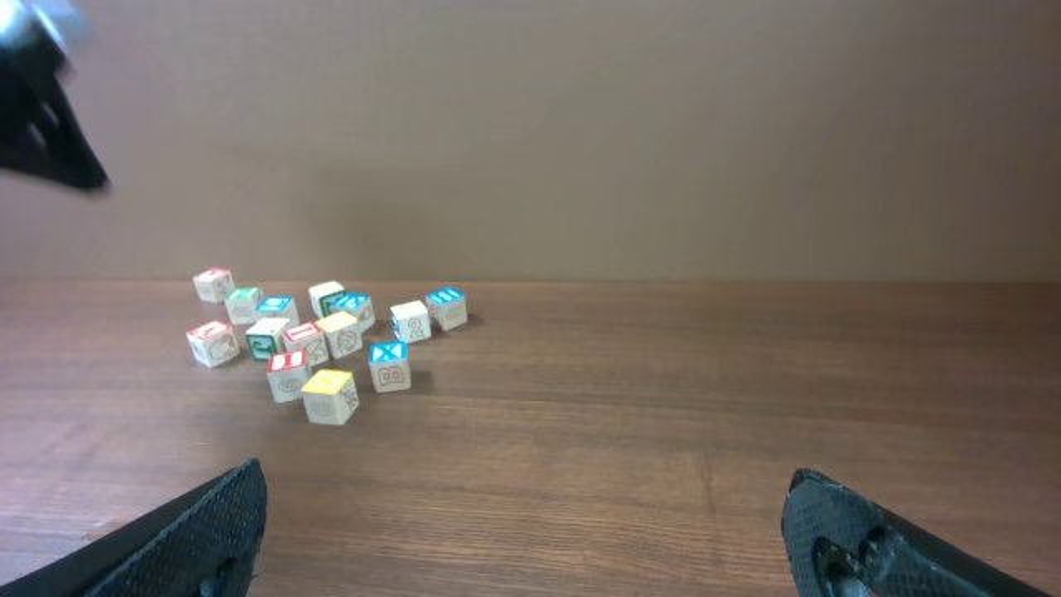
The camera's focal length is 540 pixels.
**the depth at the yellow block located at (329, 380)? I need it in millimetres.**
approximately 410 mm

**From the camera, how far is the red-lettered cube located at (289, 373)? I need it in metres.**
approximately 0.433 m

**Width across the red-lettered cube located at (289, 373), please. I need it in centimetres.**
approximately 3.2 cm

